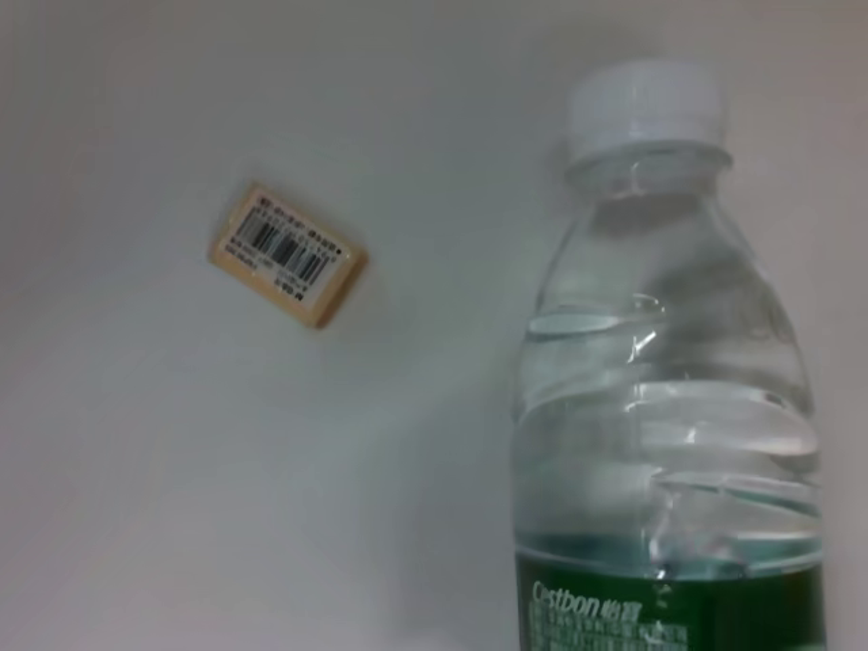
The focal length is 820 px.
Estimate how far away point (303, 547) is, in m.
0.201
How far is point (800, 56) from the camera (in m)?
0.199
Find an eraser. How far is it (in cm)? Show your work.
Pixel: (290, 258)
Endpoints: (229, 219), (345, 294)
Span in the image = sqrt((345 - 229)**2 + (294 - 219)**2) = 138 px
Actual span ~ 3.3 cm
Distance = focal length * actual span / span in the image = 820 * 3.3 / 138 = 19.6 cm
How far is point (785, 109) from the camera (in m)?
0.199
